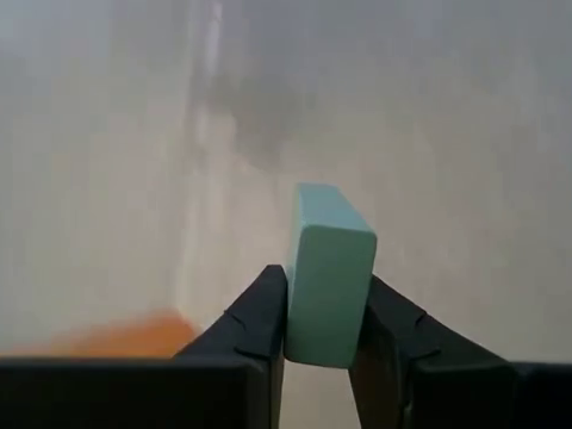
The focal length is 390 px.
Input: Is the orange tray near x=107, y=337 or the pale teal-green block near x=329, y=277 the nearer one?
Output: pale teal-green block
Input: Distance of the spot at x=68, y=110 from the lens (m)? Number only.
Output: 0.350
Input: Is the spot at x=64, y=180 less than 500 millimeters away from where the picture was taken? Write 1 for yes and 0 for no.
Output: 1
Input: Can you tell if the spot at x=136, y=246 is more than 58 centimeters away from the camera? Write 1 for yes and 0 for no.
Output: 0
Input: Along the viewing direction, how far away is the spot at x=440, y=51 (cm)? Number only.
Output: 35.9
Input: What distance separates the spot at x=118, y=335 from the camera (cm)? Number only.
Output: 27.6
